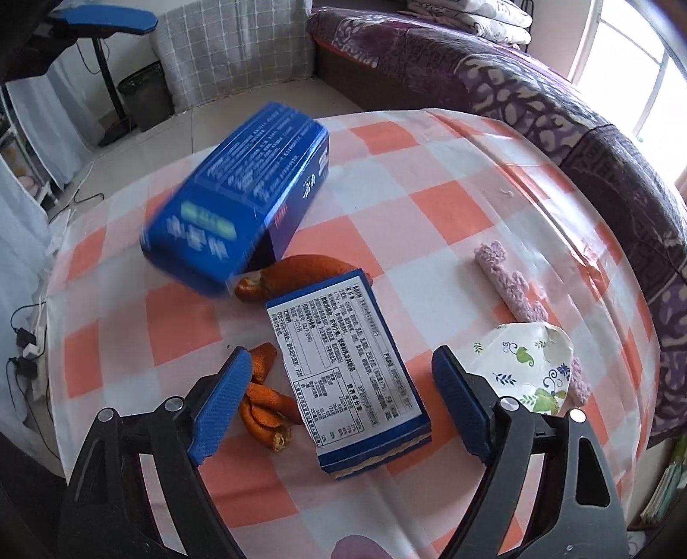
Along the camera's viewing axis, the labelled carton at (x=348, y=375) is 115 mm out.
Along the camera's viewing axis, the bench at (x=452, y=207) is 205 mm out.
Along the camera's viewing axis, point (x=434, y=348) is 152 mm out.
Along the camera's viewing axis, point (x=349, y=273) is 143 mm out.
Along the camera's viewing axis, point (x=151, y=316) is 152 mm out.
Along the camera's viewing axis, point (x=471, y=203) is 208 mm out.
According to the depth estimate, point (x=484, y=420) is 64 mm from the camera.
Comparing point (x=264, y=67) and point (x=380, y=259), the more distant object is point (x=264, y=67).
